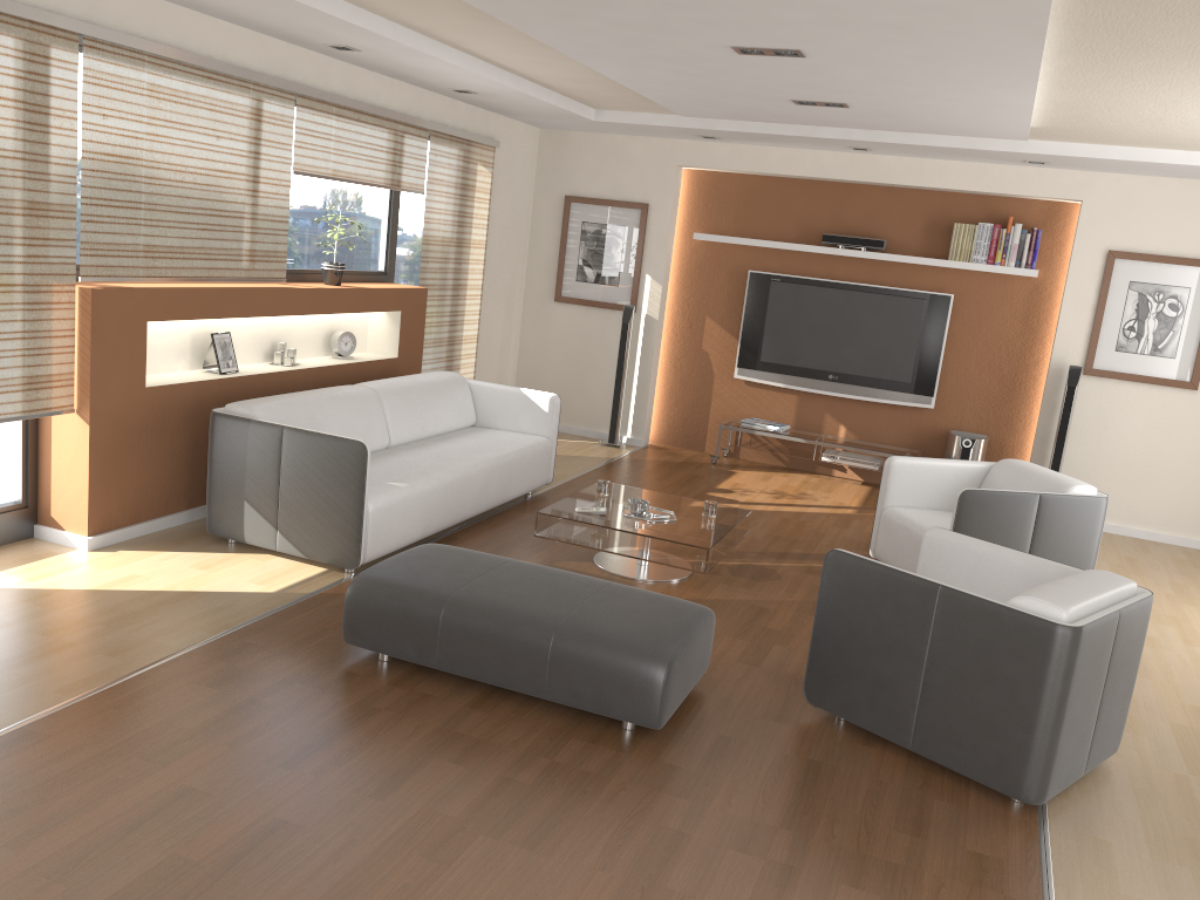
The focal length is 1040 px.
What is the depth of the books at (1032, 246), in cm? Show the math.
Endpoints: (1037, 227), (1029, 269)
Real span ≈ 31.0 cm
Span in pixels = sqrt((1037 - 1029)^2 + (269 - 227)^2) = 43 px
Depth = focal length * real span / span in pixels = 1040 * 31.0 / 43 = 749.8 cm
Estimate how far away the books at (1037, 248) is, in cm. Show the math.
Endpoints: (1040, 229), (1032, 269)
Real span ≈ 29.7 cm
Span in pixels = sqrt((1040 - 1032)^2 + (269 - 229)^2) = 41 px
Depth = focal length * real span / span in pixels = 1040 * 29.7 / 41 = 753.4 cm
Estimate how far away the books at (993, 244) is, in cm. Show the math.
Endpoints: (998, 224), (990, 264)
Real span ≈ 30.4 cm
Span in pixels = sqrt((998 - 990)^2 + (264 - 224)^2) = 41 px
Depth = focal length * real span / span in pixels = 1040 * 30.4 / 41 = 771.1 cm
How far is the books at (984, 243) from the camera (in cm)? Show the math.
Endpoints: (987, 222), (978, 263)
Real span ≈ 30.9 cm
Span in pixels = sqrt((987 - 978)^2 + (263 - 222)^2) = 42 px
Depth = focal length * real span / span in pixels = 1040 * 30.9 / 42 = 765.1 cm
